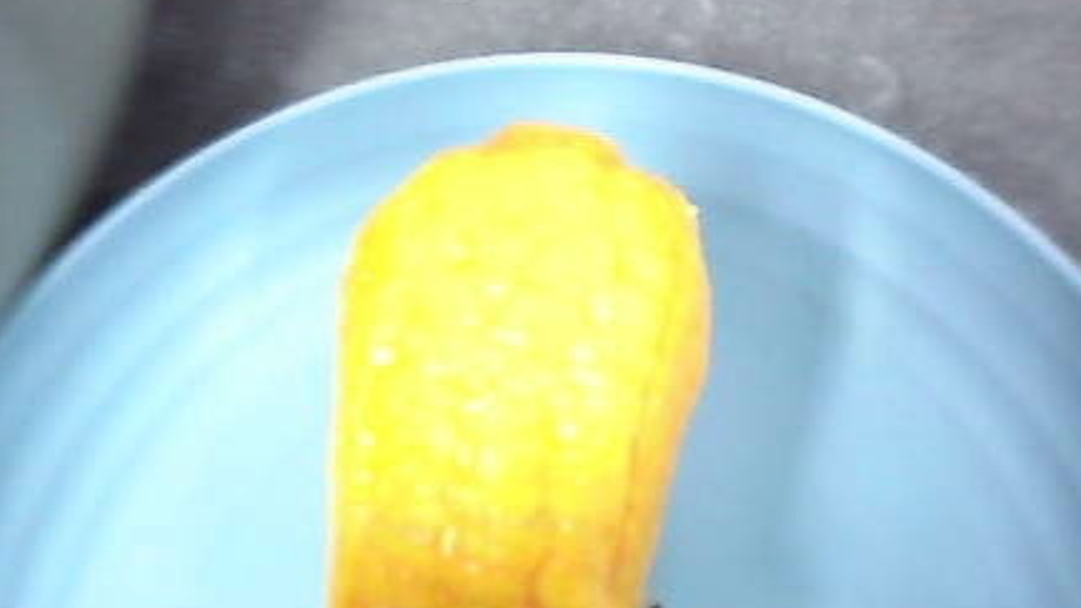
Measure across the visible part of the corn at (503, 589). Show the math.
Real span: about 3.1 cm
Edges: (329, 579), (641, 597)
Apparent span = sqrt((641 - 329)^2 + (597 - 579)^2) = 313 px
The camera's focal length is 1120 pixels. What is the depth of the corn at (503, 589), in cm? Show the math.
Depth = focal length * real span / apparent span = 1120 * 3.1 / 313 = 11.1 cm
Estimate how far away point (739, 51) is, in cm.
19.9
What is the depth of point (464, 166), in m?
0.112
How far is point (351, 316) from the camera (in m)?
0.110
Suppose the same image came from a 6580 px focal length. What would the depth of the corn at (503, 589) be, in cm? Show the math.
Depth = focal length * real span / apparent span = 6580 * 3.1 / 313 = 65.2 cm
